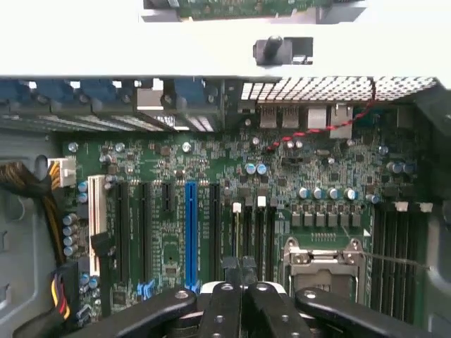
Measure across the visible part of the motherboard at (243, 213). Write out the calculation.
True size ~ 31.3 cm
Edges: (66, 214), (421, 212)
Size in the image = sqrt((421 - 66)**2 + (214 - 212)**2) = 355 px
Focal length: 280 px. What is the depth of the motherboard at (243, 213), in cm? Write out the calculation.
Depth = focal length * true size / size in the image = 280 * 31.3 / 355 = 24.7 cm
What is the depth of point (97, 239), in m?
0.226
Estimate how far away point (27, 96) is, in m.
0.130
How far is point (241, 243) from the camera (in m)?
0.244
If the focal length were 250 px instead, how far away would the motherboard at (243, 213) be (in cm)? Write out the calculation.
Depth = focal length * true size / size in the image = 250 * 31.3 / 355 = 22.0 cm
